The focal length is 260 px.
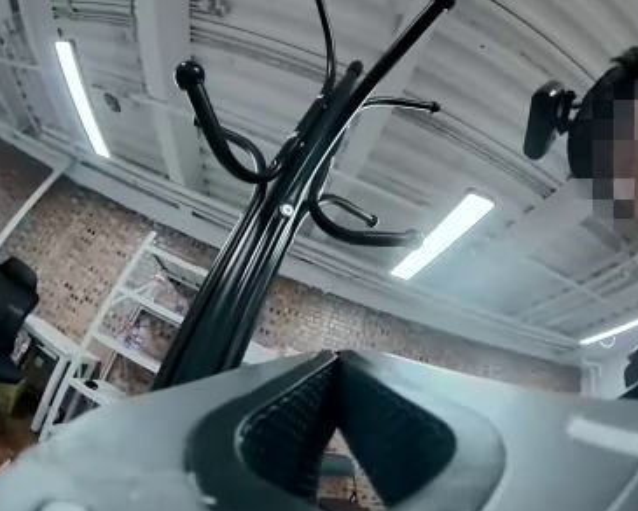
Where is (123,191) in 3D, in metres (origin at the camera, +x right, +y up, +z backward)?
(-2.549, 0.754, -2.914)

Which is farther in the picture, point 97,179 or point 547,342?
point 547,342

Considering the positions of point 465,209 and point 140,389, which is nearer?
point 465,209

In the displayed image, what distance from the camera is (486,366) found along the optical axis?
3.12 meters

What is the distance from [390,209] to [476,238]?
919 millimetres

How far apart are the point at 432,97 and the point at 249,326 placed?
72.88 inches

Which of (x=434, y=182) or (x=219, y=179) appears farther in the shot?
(x=219, y=179)

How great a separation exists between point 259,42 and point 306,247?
1959 millimetres

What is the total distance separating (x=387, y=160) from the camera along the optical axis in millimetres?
1992

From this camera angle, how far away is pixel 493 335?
10.895 feet

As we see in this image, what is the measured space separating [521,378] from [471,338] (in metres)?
1.16

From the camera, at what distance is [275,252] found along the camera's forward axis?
20.0 centimetres

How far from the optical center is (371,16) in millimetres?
1142

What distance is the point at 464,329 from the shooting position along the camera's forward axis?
10.687ft

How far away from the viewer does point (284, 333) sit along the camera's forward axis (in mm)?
2783

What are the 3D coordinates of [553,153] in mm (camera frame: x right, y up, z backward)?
(1734, 707, -1429)

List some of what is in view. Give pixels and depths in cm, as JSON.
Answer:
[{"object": "pole", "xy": [243, 279], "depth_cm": 18.6}]

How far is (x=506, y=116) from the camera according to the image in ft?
4.48
